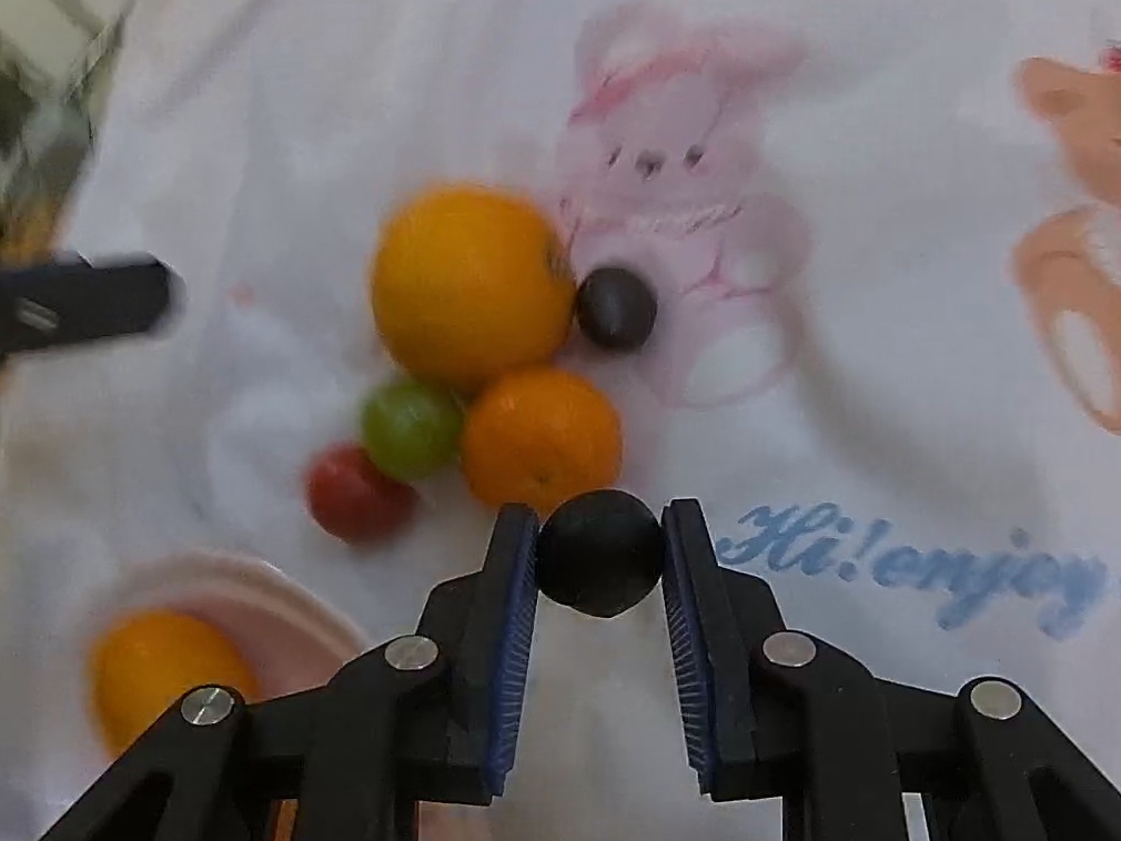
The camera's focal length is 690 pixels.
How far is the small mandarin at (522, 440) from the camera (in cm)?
17.8
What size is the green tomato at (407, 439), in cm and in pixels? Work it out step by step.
Actual size ~ 2.9 cm
Edges: (402, 483), (416, 380)
Size in pixels = sqrt((416 - 402)**2 + (483 - 380)**2) = 104 px
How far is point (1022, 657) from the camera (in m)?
0.122
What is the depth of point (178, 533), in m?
0.210
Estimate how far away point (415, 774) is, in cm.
6.6
